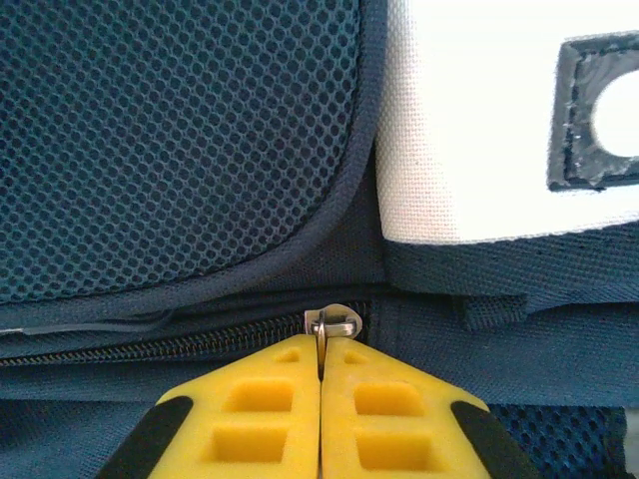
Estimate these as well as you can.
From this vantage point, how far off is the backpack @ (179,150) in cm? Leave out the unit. 8.0
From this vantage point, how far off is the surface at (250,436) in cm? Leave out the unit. 5.9
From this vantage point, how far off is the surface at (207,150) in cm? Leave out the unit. 7.9
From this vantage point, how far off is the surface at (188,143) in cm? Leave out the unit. 8.0
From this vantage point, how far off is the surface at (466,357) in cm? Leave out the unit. 10.5
